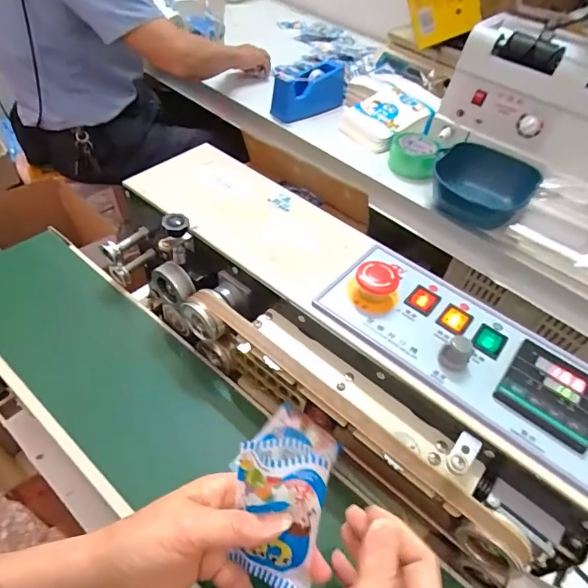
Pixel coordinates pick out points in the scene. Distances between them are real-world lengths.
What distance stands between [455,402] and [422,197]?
669mm

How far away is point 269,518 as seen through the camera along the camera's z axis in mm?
273

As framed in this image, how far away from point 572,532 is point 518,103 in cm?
85.9

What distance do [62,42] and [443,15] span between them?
91.5 centimetres

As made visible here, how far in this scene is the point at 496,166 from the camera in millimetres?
882

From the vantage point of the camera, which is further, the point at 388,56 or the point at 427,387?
the point at 388,56

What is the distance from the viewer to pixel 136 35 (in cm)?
87.3

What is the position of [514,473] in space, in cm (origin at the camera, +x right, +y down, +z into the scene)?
(17.2, 14.0, 33.1)

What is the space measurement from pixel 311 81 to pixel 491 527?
1036 millimetres

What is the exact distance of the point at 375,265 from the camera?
397 millimetres

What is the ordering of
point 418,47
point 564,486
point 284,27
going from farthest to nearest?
point 284,27, point 418,47, point 564,486

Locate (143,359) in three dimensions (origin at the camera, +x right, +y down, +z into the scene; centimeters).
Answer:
(-19.8, 8.6, 56.0)

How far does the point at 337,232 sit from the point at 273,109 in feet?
2.420

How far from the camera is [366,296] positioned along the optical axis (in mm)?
400

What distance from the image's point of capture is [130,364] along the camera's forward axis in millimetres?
564

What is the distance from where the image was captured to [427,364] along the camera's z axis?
0.357m

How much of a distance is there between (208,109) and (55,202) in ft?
1.639

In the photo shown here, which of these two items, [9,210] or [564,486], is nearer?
[564,486]

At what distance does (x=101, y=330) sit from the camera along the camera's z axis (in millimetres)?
547

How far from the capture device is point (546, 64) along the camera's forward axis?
0.836 meters

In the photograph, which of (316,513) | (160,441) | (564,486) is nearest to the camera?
(316,513)

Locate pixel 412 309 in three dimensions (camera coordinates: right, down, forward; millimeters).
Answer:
(110, 14, 396)

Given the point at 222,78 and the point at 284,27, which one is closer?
the point at 222,78
